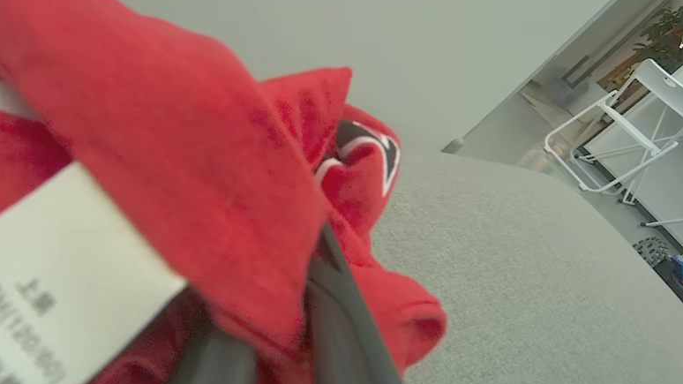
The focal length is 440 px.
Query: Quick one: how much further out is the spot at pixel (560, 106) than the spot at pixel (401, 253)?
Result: About 3.82 m.
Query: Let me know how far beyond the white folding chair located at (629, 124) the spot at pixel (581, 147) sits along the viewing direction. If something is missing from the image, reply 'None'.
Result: About 0.57 m.
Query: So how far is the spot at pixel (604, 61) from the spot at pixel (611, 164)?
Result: About 1.20 m.
